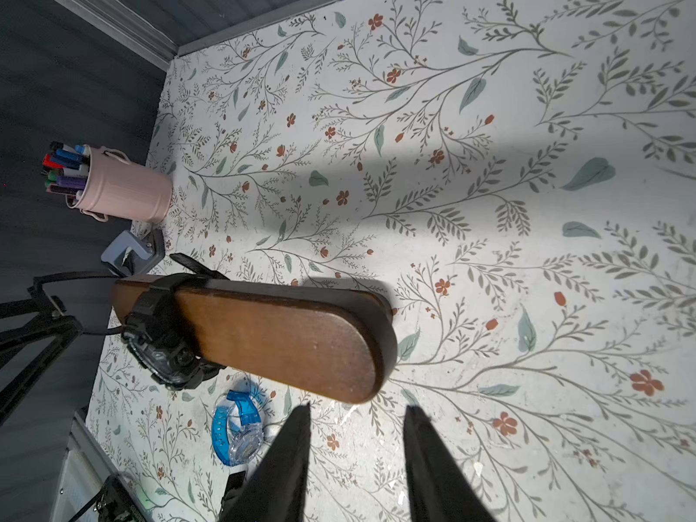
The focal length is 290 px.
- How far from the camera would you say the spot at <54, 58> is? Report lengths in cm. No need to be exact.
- approximately 53 cm
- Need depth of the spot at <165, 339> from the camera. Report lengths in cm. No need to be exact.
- approximately 18 cm
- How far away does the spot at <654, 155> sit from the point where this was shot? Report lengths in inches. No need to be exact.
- approximately 7 in
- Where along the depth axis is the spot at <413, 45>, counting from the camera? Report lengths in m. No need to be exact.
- approximately 0.30 m
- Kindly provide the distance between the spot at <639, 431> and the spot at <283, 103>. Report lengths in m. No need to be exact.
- approximately 0.46 m
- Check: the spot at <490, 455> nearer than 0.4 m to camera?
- yes
